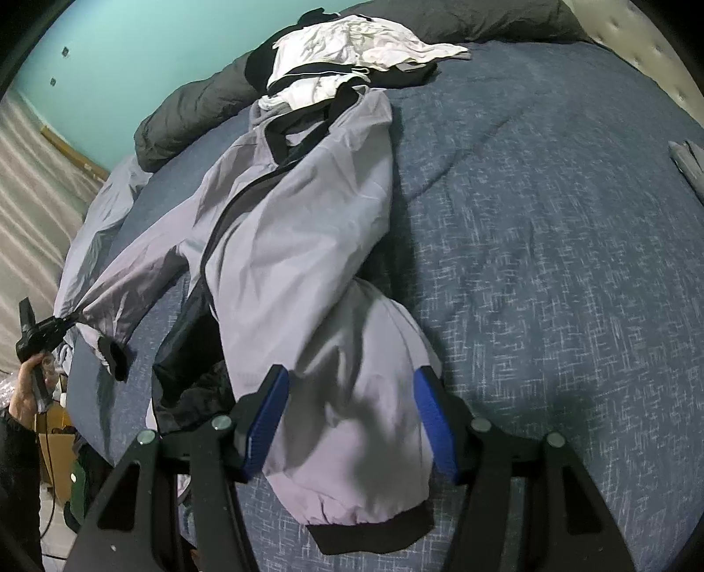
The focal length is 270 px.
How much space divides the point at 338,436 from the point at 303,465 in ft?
0.09

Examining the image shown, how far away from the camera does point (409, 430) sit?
5.55 inches

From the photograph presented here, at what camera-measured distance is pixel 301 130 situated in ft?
1.46

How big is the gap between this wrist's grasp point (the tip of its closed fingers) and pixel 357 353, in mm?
24

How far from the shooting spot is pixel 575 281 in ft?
0.58

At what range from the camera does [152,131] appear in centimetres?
72.3

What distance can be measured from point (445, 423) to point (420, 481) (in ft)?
0.29

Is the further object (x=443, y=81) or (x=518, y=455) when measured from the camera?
(x=443, y=81)

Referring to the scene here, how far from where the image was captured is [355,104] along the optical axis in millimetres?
358

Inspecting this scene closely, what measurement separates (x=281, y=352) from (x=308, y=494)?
0.306 feet

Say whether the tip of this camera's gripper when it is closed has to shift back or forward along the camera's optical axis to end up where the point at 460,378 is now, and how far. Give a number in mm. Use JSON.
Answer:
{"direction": "forward", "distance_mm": 63}

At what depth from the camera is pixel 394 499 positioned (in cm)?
12.6

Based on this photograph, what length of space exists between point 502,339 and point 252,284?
190mm

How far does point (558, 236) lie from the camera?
0.649 ft

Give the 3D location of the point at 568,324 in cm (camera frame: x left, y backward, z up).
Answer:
(-17.8, -16.8, -2.0)

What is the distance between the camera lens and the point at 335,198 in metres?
0.21

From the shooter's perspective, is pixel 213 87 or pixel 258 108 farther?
pixel 213 87

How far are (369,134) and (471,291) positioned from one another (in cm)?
21.6

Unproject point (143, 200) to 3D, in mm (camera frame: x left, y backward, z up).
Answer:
(830, -786, 397)

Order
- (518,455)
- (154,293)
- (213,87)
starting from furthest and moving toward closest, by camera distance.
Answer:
(213,87) → (154,293) → (518,455)

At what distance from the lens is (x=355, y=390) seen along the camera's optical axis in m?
0.14

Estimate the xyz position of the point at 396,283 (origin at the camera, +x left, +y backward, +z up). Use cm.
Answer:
(-4.2, -25.2, 1.6)

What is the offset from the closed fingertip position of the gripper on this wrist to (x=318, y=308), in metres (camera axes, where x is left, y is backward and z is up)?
(0.019, -0.019, 0.032)

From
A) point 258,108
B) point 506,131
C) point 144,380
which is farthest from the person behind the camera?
point 258,108

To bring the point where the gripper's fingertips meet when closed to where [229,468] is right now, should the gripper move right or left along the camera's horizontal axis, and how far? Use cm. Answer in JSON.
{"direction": "left", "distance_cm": 3.6}

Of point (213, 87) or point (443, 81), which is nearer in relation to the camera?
point (443, 81)

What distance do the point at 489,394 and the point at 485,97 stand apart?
45.9 cm
